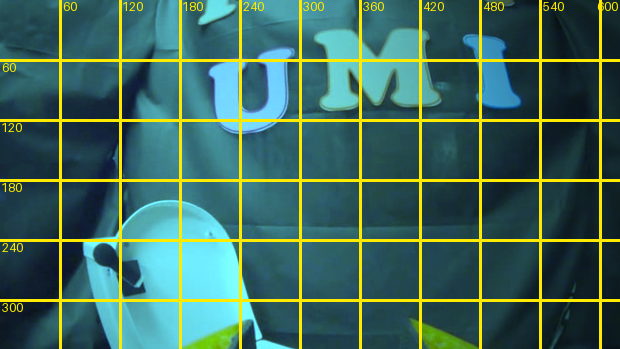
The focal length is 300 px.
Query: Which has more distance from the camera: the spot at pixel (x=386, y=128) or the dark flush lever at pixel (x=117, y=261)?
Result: The spot at pixel (x=386, y=128) is the more distant one.
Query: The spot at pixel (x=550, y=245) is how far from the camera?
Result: The depth is 630 millimeters.
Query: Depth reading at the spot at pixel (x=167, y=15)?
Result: 987 millimeters from the camera.
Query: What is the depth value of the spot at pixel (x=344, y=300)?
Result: That's 744 millimeters.
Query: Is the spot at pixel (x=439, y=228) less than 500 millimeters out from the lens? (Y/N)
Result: N.
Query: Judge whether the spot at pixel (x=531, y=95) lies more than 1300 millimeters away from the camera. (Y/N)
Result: N.
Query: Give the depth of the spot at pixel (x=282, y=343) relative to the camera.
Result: Estimated at 756 millimeters.
